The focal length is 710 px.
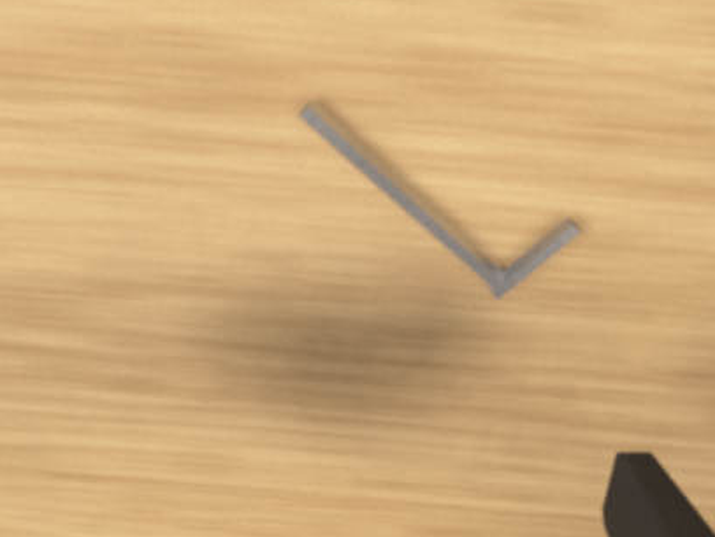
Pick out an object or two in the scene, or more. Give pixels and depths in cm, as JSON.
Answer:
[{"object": "hex key", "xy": [427, 214], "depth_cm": 13.2}]

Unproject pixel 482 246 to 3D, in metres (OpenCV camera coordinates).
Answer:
(0.024, -0.004, 0.139)

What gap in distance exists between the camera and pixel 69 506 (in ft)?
0.576

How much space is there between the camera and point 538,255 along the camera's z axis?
136 millimetres

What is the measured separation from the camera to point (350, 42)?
12.2cm

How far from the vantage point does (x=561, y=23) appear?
120 millimetres

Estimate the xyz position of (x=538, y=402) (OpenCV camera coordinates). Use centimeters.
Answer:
(4.0, 3.0, 15.7)

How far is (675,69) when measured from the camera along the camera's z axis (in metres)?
0.123

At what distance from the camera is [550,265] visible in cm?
14.1

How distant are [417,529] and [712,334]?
3.27 inches

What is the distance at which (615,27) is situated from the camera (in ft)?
0.393

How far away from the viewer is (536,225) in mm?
137
